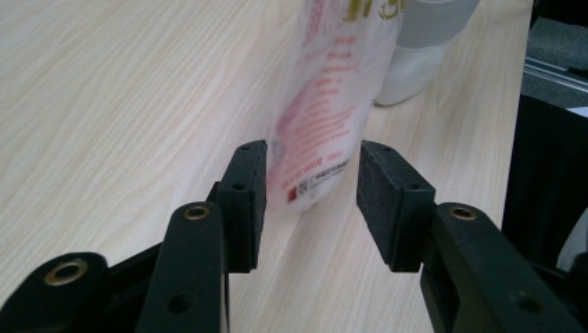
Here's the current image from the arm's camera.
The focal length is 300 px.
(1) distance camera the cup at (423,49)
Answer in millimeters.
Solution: I'd say 213 mm.
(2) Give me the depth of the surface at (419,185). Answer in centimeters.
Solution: Somewhere near 8.1 cm.
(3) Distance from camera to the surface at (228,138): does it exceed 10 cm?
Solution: Yes
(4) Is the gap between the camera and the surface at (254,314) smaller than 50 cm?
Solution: Yes
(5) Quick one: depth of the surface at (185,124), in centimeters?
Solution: Around 25.7 cm.
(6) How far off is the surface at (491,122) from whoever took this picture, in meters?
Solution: About 0.264 m.
